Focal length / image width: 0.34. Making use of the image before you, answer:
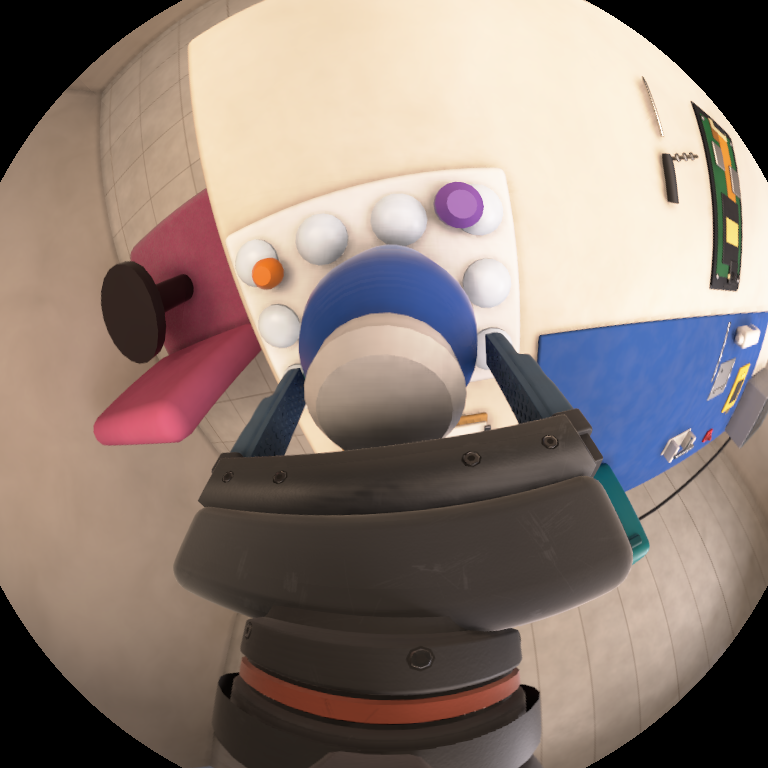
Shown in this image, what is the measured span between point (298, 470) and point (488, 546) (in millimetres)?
51

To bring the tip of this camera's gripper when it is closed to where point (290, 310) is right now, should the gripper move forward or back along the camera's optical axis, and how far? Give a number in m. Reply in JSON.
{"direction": "forward", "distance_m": 0.104}

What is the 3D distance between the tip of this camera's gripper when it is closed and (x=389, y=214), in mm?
142

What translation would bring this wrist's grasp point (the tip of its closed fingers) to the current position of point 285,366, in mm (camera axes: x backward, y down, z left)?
(-146, -10, 123)

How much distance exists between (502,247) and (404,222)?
100 mm

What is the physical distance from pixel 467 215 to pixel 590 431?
19.4cm

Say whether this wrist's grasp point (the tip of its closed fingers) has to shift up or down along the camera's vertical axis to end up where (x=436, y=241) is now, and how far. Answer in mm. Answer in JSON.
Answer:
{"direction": "up", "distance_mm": 122}

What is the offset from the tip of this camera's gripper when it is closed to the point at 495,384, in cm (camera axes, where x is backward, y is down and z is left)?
(-17.0, 1.2, -14.1)

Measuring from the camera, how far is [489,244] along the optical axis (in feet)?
0.702

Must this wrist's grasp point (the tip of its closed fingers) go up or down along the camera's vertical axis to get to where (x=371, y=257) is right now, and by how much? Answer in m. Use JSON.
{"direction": "up", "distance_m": 0.052}

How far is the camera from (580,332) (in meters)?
0.264

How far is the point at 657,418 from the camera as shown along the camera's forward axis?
34.0cm

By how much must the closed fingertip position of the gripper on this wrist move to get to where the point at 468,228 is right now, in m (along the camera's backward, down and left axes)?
(-0.049, -0.131, -0.072)

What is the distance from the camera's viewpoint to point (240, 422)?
1377 millimetres

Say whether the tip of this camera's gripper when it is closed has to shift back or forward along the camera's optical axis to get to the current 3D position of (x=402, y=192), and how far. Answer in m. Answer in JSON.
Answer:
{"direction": "forward", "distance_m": 0.040}

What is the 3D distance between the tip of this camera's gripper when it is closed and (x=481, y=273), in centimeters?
14.4

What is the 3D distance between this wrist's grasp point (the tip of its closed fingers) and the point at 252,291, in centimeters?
19.8

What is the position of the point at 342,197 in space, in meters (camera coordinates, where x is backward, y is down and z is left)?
(-0.196, -0.172, 0.038)

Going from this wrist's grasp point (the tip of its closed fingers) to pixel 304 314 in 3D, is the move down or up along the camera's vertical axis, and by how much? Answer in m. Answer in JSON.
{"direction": "up", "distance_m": 0.025}

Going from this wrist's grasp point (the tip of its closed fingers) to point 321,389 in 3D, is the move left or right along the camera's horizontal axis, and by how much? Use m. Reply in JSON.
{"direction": "left", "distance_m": 0.027}
